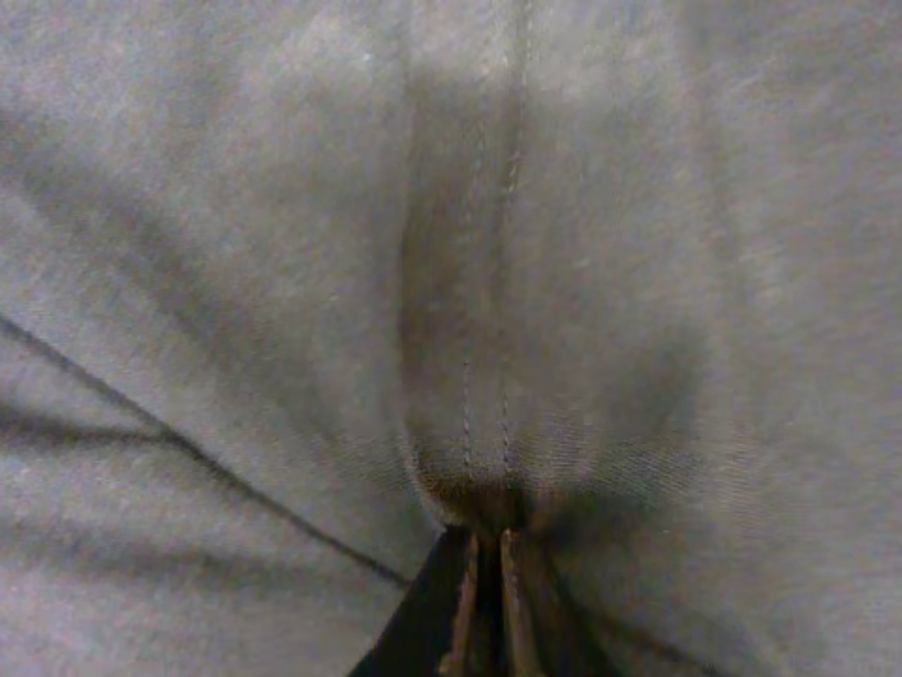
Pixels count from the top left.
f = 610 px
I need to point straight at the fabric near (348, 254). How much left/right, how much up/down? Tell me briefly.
About 23 mm left and 41 mm up.

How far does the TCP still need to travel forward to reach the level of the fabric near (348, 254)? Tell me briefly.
Approximately 27 mm.

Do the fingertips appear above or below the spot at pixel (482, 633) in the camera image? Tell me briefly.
The fingertips appear above the spot at pixel (482, 633) in the camera image.

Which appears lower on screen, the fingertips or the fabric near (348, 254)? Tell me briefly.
The fingertips are lower in the frame.

